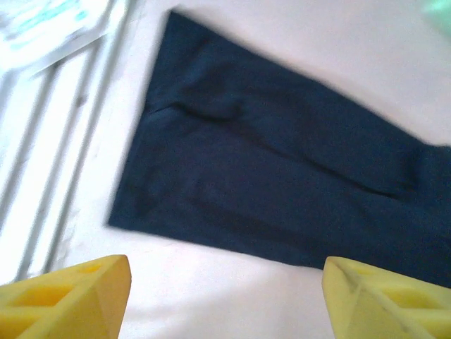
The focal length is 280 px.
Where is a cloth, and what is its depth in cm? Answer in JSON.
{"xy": [252, 160], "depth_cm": 33.9}
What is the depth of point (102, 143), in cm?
27.9
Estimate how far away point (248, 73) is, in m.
0.35
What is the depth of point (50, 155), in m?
0.26
